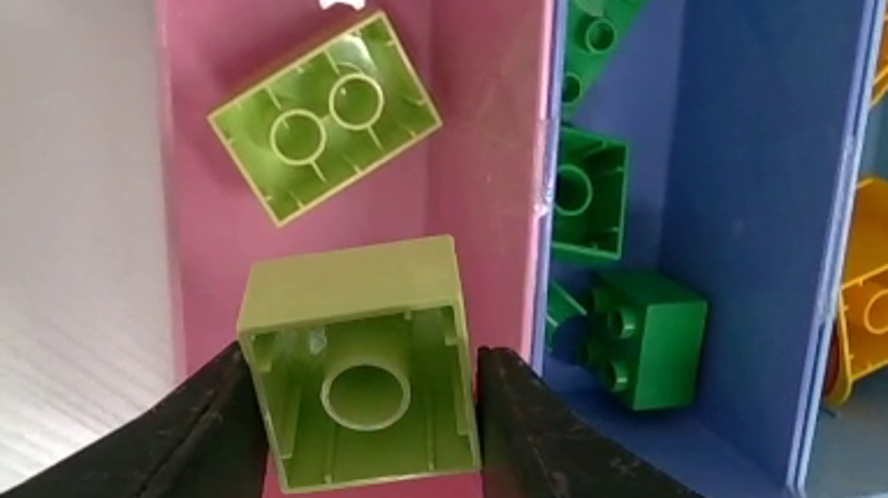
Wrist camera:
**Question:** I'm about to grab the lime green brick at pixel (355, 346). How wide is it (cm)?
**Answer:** 3.1 centimetres

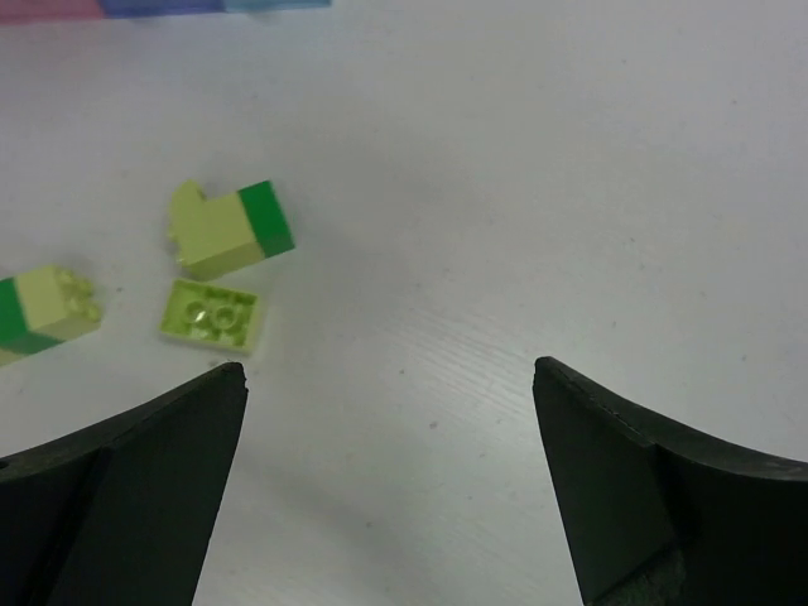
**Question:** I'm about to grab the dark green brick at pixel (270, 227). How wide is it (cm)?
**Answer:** 1.8 centimetres

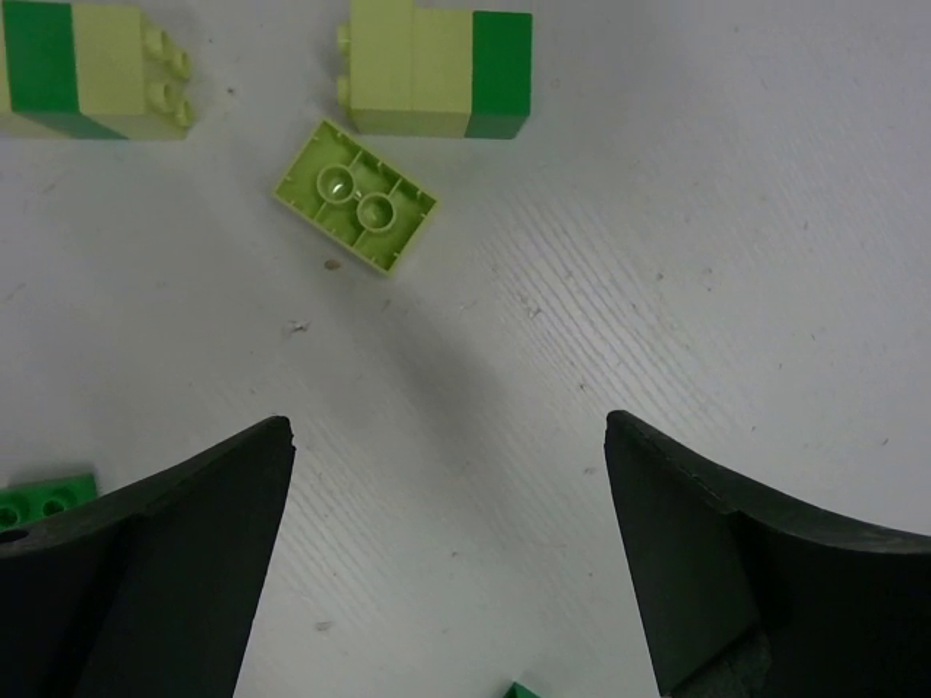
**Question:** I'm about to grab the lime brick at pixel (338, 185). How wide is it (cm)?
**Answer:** 3.1 centimetres

